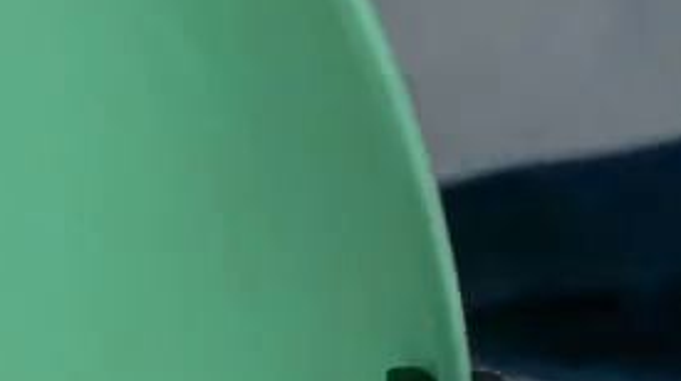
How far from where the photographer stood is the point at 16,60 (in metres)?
0.14

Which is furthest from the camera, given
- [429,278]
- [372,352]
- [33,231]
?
[33,231]

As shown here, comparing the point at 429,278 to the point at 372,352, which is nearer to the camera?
the point at 429,278

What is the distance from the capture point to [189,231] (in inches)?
5.39

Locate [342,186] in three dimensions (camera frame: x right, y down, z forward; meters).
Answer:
(0.000, 0.000, 0.118)

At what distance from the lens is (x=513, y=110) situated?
1.37 m

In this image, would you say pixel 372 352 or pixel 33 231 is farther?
pixel 33 231

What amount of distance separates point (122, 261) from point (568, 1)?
4.647ft

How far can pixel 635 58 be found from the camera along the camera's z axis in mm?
1499

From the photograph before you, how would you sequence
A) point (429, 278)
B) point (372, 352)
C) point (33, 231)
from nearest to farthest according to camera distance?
point (429, 278)
point (372, 352)
point (33, 231)

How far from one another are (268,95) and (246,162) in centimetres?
1.2

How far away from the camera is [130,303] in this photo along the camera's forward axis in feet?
0.47

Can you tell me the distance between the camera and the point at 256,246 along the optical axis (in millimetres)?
131

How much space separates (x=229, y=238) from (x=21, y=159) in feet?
0.14

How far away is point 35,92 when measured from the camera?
0.459 ft

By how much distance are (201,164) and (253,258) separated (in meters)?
0.02

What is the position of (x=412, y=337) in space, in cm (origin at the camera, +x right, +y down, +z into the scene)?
(1.0, 2.1, 11.3)

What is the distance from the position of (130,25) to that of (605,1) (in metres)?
1.48

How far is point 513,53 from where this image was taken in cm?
138.4

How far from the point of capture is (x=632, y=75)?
1.49 meters

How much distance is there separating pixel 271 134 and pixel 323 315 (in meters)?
0.03

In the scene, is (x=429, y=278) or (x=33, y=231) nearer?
(x=429, y=278)

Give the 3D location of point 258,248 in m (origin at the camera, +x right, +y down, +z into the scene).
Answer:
(-0.013, 0.010, 0.131)
